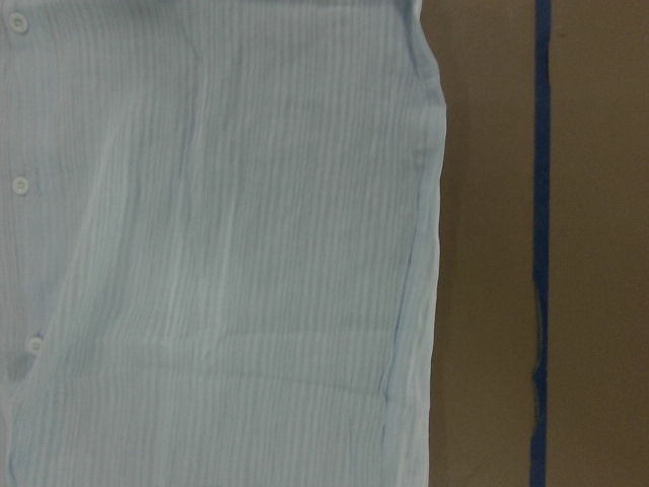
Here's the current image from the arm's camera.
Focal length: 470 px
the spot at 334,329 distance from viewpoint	0.29 metres
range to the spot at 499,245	0.28 metres
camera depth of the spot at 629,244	0.27 metres
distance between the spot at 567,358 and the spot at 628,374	0.04 metres
